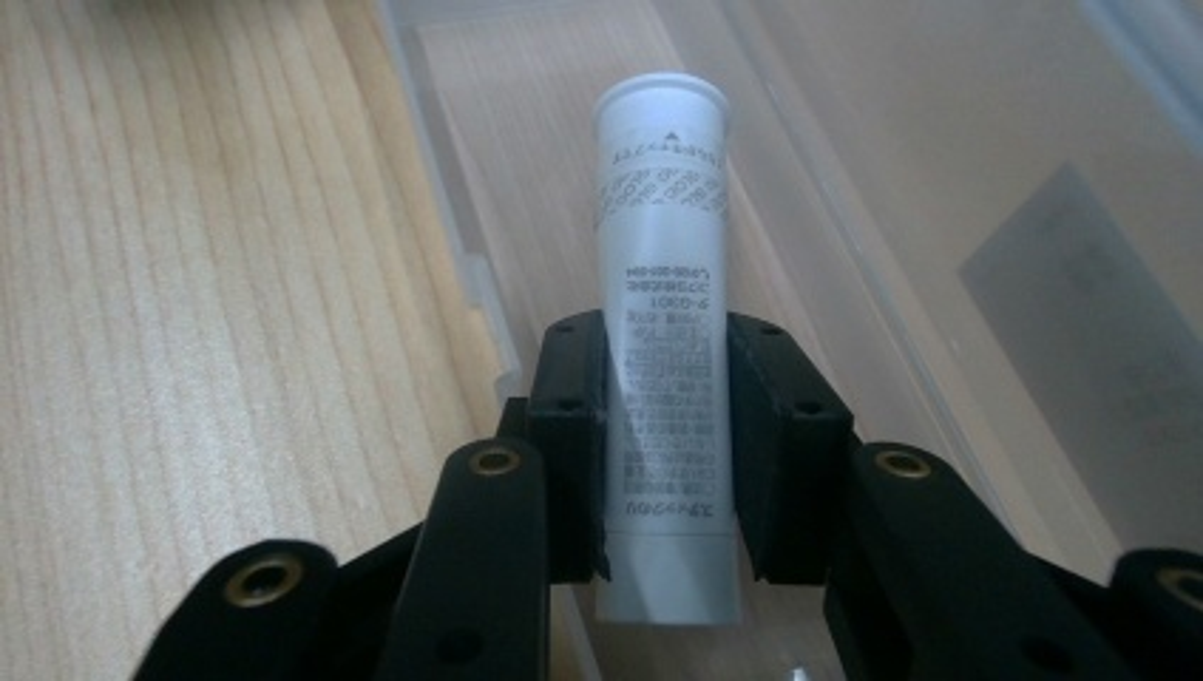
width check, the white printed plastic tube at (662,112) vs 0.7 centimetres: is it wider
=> yes
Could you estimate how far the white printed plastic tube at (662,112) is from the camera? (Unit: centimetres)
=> 10 centimetres
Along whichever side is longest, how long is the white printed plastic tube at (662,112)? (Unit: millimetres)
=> 85 millimetres
